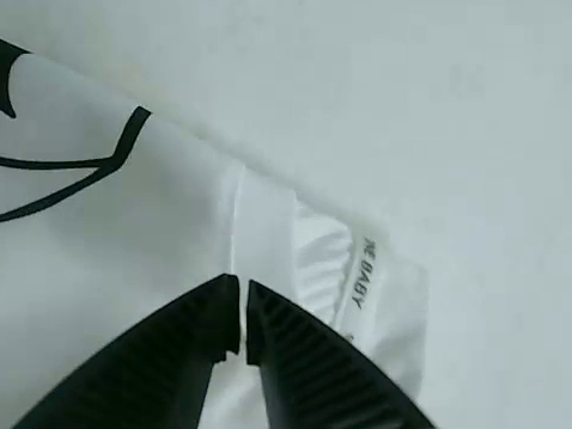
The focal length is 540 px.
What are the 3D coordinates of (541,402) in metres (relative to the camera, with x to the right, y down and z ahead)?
(0.092, 0.067, 0.197)

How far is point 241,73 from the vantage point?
0.591 feet

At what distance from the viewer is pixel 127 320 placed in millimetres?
166

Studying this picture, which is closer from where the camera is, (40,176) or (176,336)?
(176,336)

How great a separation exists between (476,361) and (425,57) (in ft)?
0.36

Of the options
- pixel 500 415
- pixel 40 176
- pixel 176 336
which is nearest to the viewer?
pixel 176 336

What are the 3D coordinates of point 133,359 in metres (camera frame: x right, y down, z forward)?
(-0.029, 0.027, 0.101)

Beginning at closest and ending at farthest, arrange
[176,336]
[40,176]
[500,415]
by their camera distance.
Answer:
[176,336] → [40,176] → [500,415]

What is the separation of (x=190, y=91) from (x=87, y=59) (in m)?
0.03

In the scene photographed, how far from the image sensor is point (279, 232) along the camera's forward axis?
6.73 inches

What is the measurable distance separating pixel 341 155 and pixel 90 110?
83mm

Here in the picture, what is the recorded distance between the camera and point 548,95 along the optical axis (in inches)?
7.93

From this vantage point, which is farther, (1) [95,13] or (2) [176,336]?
(1) [95,13]

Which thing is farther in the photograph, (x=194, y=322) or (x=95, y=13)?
(x=95, y=13)

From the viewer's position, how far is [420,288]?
0.19m

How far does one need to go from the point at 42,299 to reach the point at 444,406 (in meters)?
0.14

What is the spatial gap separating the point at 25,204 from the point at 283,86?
0.09m

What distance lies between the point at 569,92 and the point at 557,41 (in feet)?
0.06

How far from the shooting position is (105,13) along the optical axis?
172mm

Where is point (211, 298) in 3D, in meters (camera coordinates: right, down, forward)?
(-0.017, 0.019, 0.123)

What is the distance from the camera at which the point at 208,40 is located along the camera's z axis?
178mm

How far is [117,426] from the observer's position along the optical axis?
0.279 ft

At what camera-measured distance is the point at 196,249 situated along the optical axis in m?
0.17
